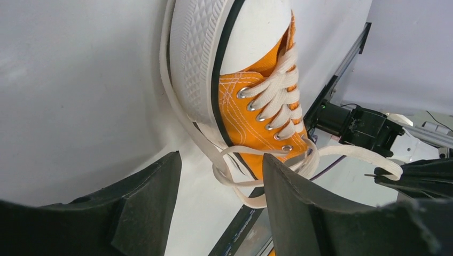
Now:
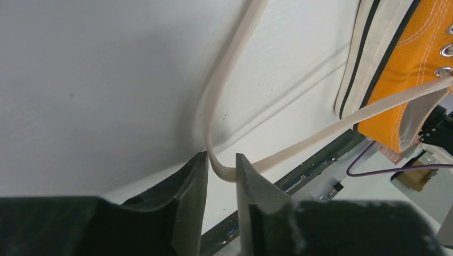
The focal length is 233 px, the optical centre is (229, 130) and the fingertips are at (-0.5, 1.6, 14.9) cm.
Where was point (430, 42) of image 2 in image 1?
[248, 126]
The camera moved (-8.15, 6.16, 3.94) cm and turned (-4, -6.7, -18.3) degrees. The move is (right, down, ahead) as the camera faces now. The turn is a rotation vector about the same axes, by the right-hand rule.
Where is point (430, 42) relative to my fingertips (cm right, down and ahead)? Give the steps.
Same point in image 1: (248, 126)
Lens distortion: small
Without the rotation = (248, 126) rotated by (4, 6.7, 18.3) degrees = (278, 120)
Disparity in x = 278 - 430 = -152 px
Pixels from centre = 278 - 229 = 49 px
Depth = (focal length · move right - pixels from centre · move ahead) / disparity = (233 · (-8.15) - 49 · 3.94) / (-152) = (-1898.95 - 193.06) / (-152) = -2092.01 / (-152) = 13.8 cm
Right of the camera ≈ 12.1 cm
Down from the camera ≈ -5.3 cm
Offset = (right, down, depth) - fingertips = (12.1, -5.3, 13.8) - (-0.5, 1.6, 14.9) = (12.6, -6.9, -1.1) cm
Would the fingertips close on that exact spot? no
